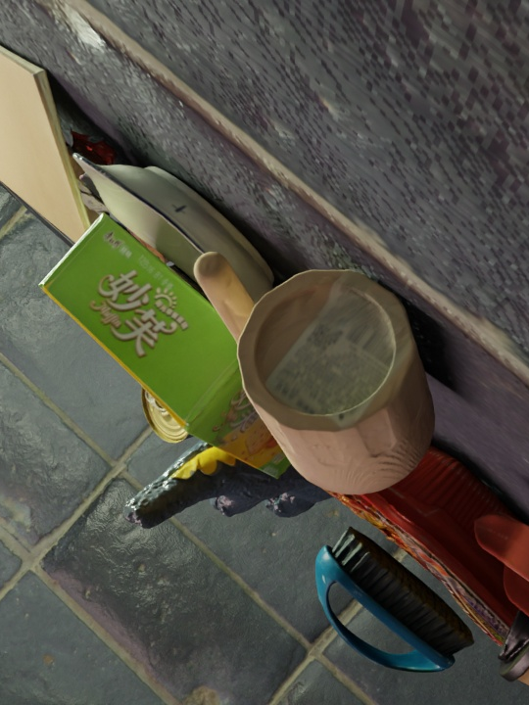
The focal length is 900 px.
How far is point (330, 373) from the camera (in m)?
0.403
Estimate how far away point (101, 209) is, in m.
0.773
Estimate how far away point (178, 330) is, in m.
0.618
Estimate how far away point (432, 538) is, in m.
0.646
